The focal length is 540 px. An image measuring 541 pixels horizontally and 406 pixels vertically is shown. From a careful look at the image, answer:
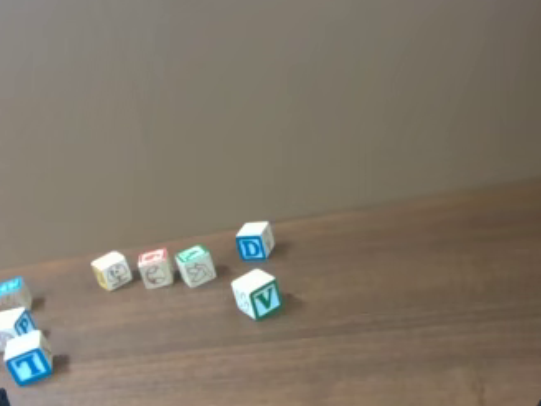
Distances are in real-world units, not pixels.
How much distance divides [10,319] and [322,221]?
1.040ft

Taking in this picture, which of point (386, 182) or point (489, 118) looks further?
point (386, 182)

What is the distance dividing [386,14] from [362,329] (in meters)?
0.319

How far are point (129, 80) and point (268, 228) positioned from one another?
0.225m

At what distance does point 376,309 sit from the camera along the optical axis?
41.1 cm

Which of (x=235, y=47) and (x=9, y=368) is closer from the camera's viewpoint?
(x=9, y=368)

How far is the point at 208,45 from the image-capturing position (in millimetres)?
567

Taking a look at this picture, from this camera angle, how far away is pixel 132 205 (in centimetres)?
65.2

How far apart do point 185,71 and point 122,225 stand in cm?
20.9

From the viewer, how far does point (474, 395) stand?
0.313 meters

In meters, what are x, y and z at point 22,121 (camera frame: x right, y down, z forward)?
(-0.288, -0.094, 0.623)

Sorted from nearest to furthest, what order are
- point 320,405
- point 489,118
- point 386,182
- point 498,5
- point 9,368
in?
1. point 320,405
2. point 9,368
3. point 498,5
4. point 489,118
5. point 386,182

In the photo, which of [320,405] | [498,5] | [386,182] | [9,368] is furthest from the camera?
[386,182]

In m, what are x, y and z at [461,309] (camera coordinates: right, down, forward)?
(0.139, 0.078, 0.386)

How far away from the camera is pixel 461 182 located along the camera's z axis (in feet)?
1.956

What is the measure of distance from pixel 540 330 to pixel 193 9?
432mm

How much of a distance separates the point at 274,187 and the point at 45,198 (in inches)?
11.27

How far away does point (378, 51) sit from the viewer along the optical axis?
0.553 meters

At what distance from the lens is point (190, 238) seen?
2.140 ft

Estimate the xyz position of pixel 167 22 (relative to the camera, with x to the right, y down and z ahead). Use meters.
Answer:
(-0.107, -0.186, 0.561)

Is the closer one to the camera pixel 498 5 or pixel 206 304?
pixel 206 304

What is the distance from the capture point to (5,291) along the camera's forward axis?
0.554m

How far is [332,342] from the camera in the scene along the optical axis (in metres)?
0.389
